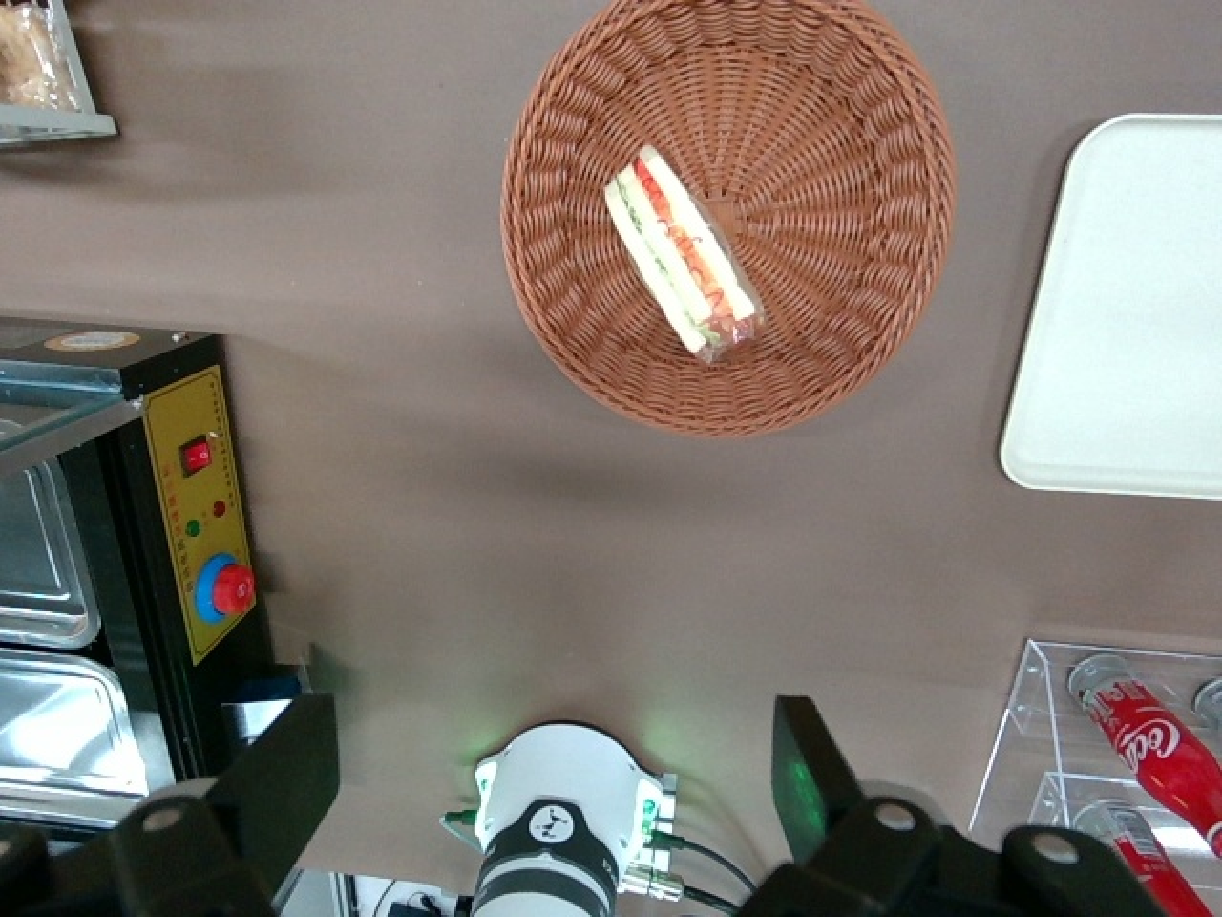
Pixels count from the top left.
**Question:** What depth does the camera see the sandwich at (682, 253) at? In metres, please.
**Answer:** It's about 0.459 metres away.

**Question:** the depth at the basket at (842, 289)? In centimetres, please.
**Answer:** Looks like 53.1 centimetres.

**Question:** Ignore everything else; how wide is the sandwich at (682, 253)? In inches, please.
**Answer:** roughly 2.1 inches

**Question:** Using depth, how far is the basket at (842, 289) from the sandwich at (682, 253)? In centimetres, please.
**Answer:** approx 14.2 centimetres

